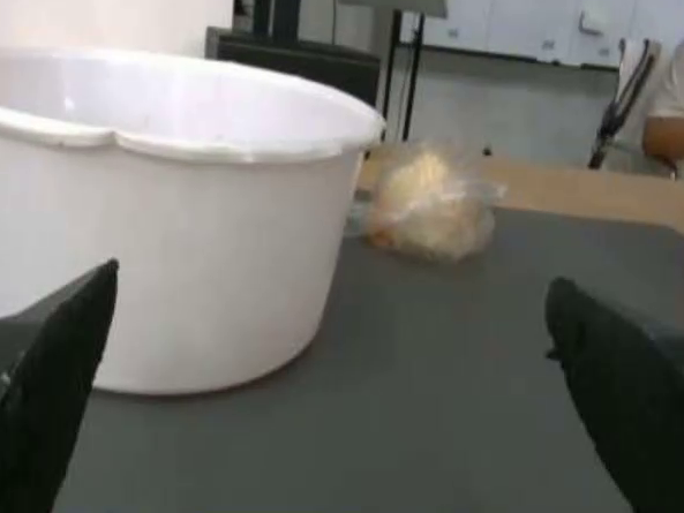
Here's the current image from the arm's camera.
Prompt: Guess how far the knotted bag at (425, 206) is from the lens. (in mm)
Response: 410

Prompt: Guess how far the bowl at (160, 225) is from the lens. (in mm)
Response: 208

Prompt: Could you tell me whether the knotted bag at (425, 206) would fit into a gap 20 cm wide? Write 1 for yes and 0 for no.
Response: 1

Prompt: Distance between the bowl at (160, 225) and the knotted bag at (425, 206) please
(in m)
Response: 0.252

